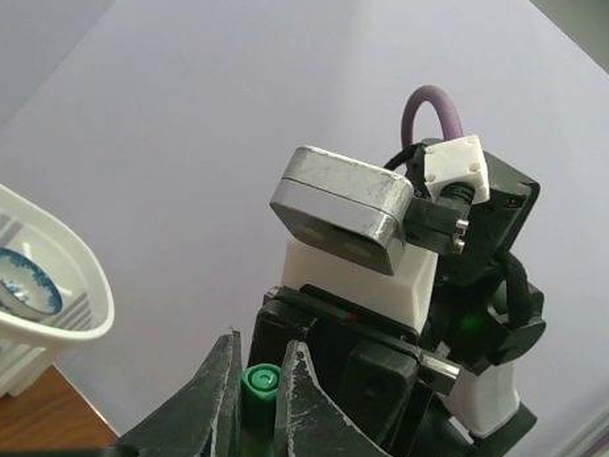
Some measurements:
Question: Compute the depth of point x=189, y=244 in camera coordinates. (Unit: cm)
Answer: Somewhere near 84.7 cm.

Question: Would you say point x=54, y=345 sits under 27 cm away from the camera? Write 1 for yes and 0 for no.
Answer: 0

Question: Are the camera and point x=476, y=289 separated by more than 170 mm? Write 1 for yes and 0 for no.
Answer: 1

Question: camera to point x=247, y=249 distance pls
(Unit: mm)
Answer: Close to 832 mm.

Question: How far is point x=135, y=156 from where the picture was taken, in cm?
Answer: Close to 86.8 cm.

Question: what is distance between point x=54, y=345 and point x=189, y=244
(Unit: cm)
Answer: Best guess: 31.0 cm.

